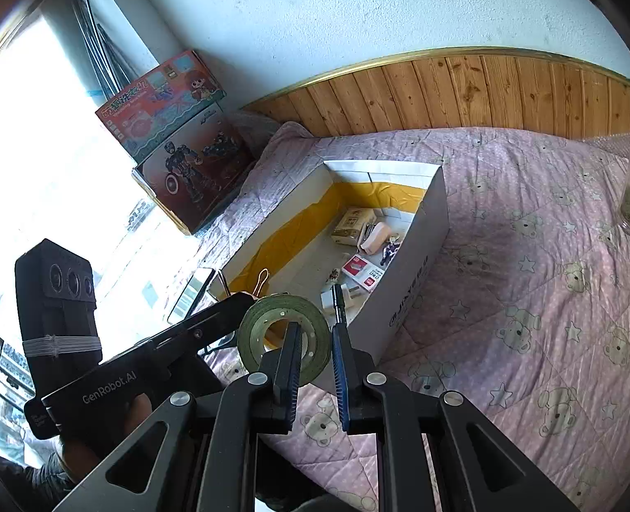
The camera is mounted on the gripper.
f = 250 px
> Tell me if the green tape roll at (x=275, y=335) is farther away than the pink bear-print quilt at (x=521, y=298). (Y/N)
N
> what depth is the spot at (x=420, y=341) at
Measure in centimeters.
That's 28.4cm.
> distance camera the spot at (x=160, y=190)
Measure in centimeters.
Maybe 71.5cm.
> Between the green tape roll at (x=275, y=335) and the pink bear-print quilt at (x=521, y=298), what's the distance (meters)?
They're about 0.312m apart.
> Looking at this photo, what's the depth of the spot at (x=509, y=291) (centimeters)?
About 26.0cm.
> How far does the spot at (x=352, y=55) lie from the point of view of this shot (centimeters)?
It's roughly 54.2cm from the lens.
